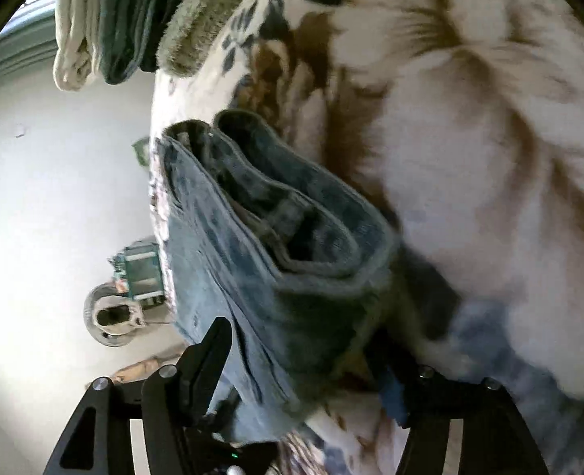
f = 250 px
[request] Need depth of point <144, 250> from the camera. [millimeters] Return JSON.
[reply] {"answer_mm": 1225}
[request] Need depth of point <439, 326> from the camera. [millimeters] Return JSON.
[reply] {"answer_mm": 89}
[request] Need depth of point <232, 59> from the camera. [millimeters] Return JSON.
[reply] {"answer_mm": 208}
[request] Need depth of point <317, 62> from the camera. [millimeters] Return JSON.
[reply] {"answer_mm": 124}
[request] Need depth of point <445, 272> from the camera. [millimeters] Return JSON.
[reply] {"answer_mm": 86}
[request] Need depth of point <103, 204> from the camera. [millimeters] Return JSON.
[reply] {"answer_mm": 1410}
